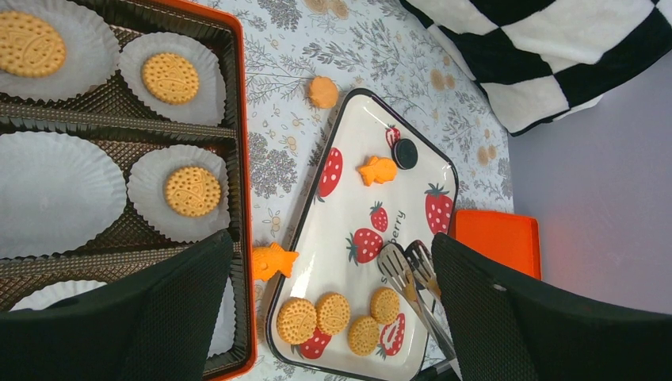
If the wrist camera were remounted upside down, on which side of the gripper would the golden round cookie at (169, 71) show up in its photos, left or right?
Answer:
right
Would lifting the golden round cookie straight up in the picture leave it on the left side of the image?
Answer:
yes
